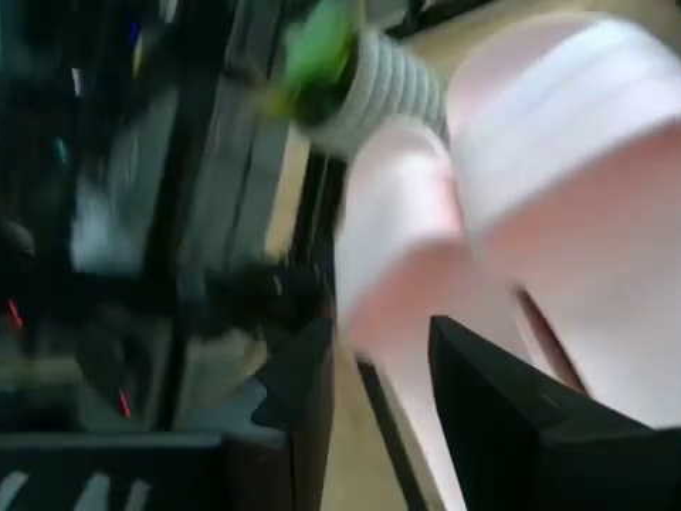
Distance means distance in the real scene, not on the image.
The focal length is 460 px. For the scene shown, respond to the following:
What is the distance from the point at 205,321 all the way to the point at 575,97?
1.473 ft

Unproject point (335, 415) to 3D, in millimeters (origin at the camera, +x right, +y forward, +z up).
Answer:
(-6, 565, -195)

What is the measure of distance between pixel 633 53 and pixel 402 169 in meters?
0.109

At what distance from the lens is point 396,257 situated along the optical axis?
22.7 cm

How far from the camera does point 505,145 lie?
7.66 inches

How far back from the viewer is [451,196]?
0.718ft

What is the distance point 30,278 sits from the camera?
0.433m

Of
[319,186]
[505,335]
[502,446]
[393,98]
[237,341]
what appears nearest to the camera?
[502,446]

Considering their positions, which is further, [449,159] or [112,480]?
[449,159]

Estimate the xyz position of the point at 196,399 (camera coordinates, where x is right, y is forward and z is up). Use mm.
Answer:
(-272, 874, -272)

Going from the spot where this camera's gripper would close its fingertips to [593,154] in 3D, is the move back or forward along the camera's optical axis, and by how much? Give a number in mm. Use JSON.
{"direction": "forward", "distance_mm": 56}

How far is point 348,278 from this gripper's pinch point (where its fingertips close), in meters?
0.144

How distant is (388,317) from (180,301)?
1.115ft

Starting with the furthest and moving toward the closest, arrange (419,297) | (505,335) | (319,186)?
(319,186) > (419,297) > (505,335)

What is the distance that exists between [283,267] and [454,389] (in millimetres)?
547

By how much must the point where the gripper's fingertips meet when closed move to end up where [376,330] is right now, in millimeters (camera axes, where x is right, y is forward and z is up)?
(8, 138, -21)

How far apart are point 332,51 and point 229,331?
0.327 m

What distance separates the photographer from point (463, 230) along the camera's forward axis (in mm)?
211

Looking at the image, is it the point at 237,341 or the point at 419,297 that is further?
the point at 237,341

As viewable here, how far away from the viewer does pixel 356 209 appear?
0.267 meters

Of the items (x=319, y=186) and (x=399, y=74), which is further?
(x=319, y=186)

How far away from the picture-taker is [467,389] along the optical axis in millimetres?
82

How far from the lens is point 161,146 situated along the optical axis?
948 mm

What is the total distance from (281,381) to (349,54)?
0.433 meters

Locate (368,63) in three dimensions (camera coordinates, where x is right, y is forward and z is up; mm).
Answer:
(27, 448, 186)

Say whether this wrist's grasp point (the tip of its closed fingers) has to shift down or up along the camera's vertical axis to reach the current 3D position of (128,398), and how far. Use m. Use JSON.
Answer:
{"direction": "down", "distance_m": 0.283}

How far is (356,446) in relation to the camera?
0.524 m
